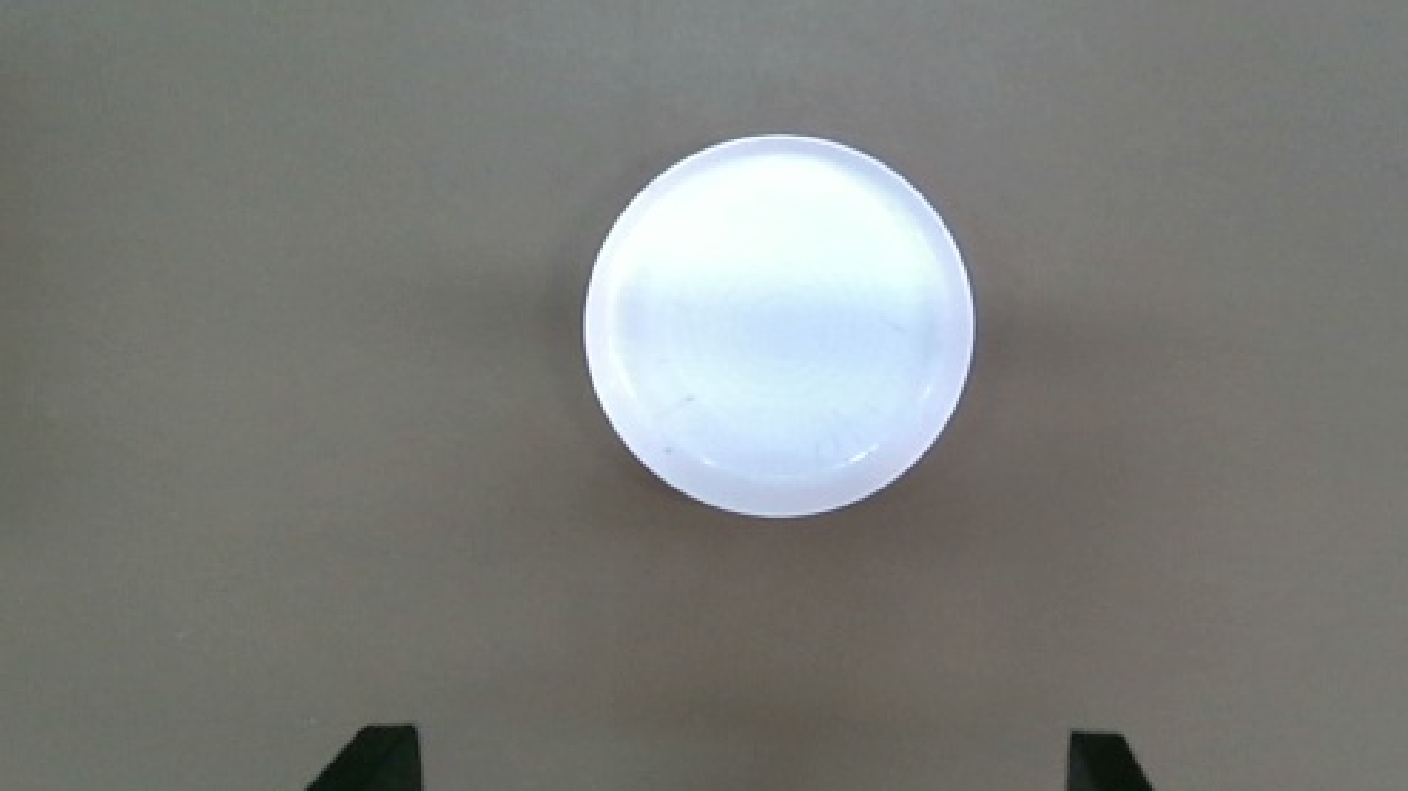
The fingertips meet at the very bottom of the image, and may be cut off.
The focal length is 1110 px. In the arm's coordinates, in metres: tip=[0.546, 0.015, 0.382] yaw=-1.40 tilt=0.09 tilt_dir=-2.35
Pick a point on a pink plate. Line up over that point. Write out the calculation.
Pink plate: at (775, 322)
Where the gripper would land: (756, 334)
Gap right in the image ≈ 0.009 m
Gap up in the image ≈ 0.006 m
Image right, in the arm's axes = (cos(yaw), sin(yaw)) = (cos(-1.40), sin(-1.40)) = (0.170, -0.985)
Image up, in the arm's axes = (-sin(yaw), cos(yaw)) = (0.985, 0.170)
Move = gap right * image right + gap up * image up = 0.009 * (0.170, -0.985) + 0.006 * (0.985, 0.170) = (0.007, -0.008) m
Goal = tip + move = (0.546, 0.015) + (0.007, -0.008) = (0.553, 0.007) m
Length of the move = sqrt(0.007^2 + (-0.008)^2) = 0.011 m
Lined up before the move (within 0.02 m)? 0.011 < 0.02, so yes
